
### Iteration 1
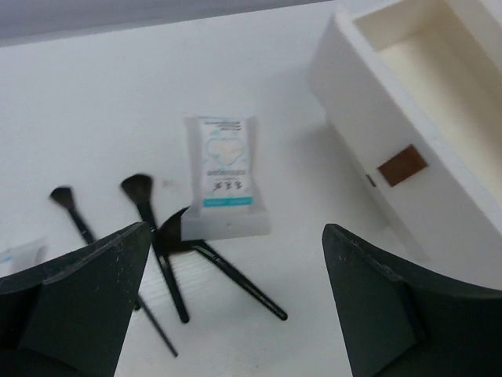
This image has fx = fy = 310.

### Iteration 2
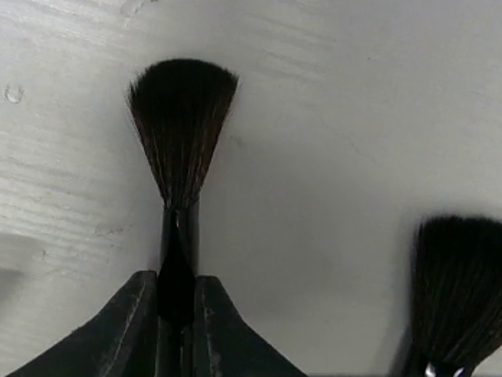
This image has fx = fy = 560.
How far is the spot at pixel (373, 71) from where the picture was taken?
5.4 in
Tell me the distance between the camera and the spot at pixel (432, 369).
6.2 in
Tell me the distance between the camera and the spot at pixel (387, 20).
5.3 in
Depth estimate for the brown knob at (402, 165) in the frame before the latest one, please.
9.5 in
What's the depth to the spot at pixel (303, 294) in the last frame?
6.1 in
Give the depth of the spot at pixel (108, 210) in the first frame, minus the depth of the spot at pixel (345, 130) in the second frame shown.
9.2 in
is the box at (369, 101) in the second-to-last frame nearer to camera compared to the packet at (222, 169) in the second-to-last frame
yes
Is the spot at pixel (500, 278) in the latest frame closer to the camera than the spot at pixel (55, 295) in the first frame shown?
no
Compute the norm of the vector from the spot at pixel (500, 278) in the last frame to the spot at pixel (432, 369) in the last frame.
1.2 in
